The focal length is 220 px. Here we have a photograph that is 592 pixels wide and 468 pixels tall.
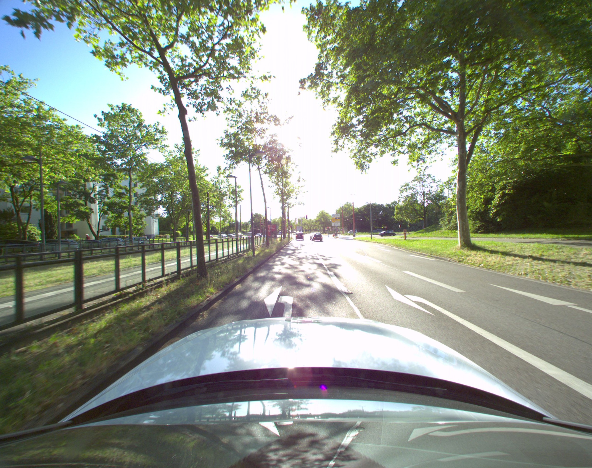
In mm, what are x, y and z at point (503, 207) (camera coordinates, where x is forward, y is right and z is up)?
(20961, 19278, 2335)

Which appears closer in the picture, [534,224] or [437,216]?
[534,224]

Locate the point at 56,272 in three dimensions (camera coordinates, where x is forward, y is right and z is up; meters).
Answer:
(9.21, -10.15, -1.65)

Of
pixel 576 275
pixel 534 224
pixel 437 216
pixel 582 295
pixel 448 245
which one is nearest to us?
pixel 582 295

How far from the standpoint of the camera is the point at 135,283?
4731mm

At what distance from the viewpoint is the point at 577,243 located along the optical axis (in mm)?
11147

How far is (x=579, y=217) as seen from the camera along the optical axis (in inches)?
690

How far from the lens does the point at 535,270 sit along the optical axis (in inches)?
302

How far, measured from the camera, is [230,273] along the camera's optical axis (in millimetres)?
6764

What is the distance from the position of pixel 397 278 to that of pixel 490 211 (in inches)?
876

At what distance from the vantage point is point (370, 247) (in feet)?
72.8

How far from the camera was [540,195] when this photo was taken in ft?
69.0

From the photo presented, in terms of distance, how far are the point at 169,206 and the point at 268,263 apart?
36.4 meters

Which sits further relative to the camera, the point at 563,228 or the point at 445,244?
the point at 563,228

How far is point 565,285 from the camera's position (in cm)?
608

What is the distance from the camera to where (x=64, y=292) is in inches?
180

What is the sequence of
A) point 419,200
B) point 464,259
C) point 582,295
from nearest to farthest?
point 582,295 < point 464,259 < point 419,200

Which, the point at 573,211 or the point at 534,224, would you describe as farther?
the point at 534,224

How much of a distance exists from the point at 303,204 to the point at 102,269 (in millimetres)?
40812

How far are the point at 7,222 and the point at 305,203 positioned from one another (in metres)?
48.4

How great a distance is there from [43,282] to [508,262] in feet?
55.7

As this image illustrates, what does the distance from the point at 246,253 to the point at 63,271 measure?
7730 mm

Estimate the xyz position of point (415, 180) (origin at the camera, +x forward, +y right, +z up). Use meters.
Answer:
(43.57, 22.71, 10.04)
